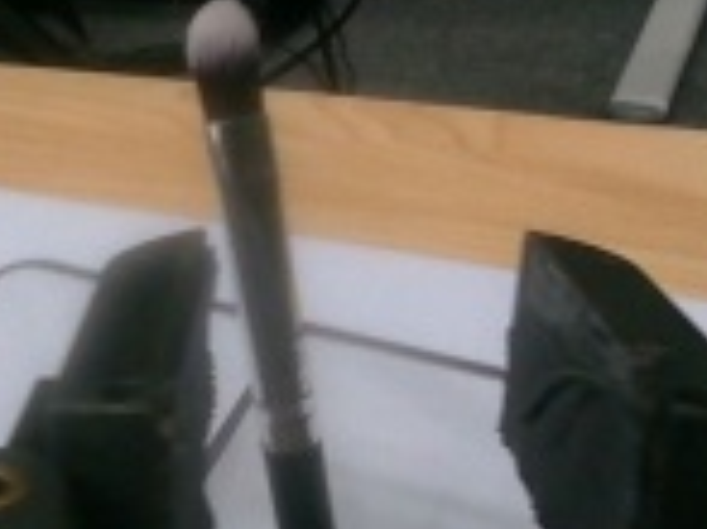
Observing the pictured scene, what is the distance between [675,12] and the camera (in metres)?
1.542

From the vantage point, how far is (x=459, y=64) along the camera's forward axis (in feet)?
5.166

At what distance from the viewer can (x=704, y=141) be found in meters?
0.345

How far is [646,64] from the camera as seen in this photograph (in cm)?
145.6

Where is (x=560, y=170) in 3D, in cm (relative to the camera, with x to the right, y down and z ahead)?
(6.5, -3.0, 34.3)

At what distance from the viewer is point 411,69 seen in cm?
158.5

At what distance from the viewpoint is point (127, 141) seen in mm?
389

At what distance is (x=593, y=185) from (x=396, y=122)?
0.246 ft

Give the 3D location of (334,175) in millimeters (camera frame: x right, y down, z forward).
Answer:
(-7, -30, 351)

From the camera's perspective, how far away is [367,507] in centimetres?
23.0

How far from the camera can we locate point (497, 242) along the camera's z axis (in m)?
0.320

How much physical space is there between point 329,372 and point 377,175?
0.106 metres

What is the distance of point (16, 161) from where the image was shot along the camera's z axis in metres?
0.389

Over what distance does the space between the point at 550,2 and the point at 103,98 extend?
1.370 m

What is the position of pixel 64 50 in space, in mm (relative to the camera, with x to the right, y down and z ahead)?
(-421, -312, 1492)

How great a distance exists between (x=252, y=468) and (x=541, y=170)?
0.505 ft
